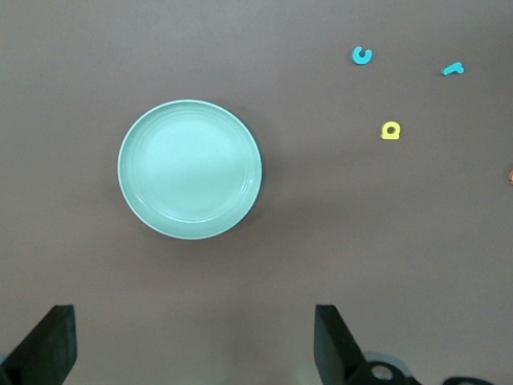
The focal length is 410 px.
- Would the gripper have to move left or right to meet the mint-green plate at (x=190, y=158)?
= left
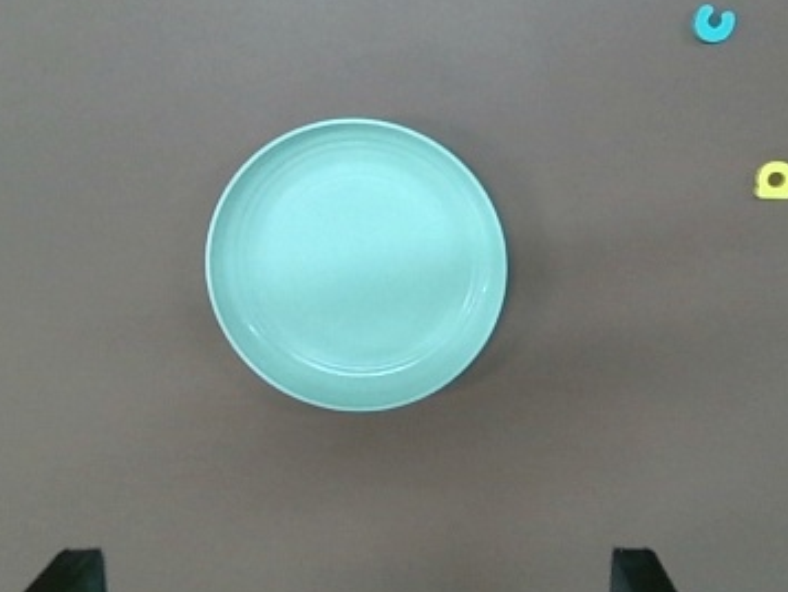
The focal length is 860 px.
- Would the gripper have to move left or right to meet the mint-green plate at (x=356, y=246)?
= left
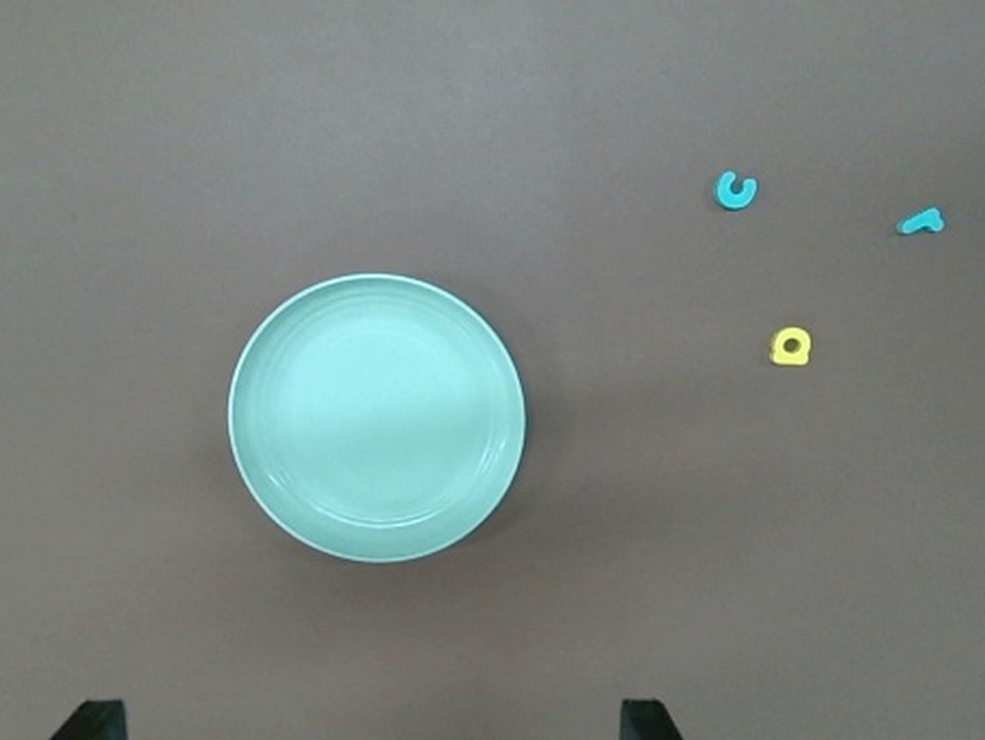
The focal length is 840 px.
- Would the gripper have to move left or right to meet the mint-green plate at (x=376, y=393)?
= left
